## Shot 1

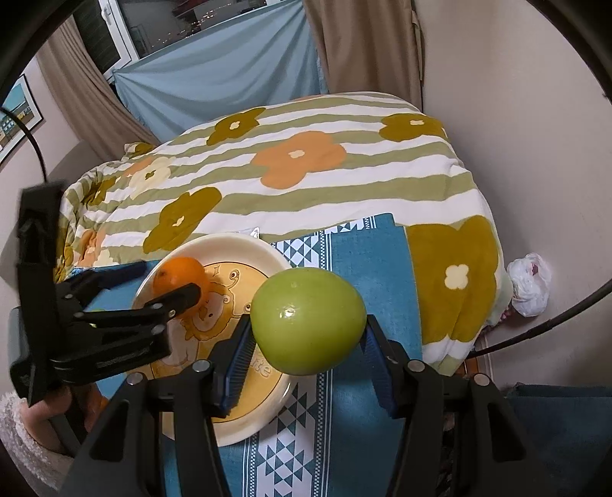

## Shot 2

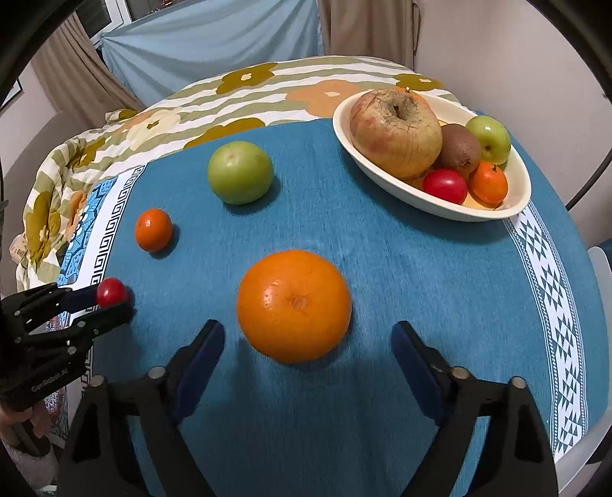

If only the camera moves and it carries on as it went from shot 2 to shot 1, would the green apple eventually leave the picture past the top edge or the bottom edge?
the bottom edge

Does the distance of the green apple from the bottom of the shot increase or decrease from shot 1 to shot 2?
increase

